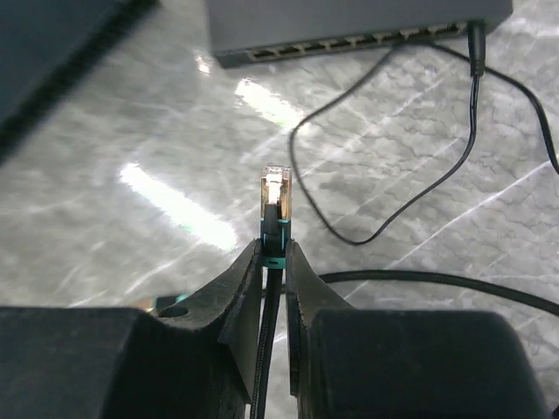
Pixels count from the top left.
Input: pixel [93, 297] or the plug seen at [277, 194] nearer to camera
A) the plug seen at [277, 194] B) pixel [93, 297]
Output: A)
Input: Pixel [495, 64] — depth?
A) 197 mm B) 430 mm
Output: A)
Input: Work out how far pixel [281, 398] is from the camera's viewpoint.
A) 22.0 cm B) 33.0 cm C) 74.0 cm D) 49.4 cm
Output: A)
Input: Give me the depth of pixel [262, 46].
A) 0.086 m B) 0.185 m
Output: B)
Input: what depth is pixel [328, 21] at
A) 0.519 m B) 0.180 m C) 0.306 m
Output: B)
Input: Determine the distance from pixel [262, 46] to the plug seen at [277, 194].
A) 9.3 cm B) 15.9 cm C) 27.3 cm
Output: A)
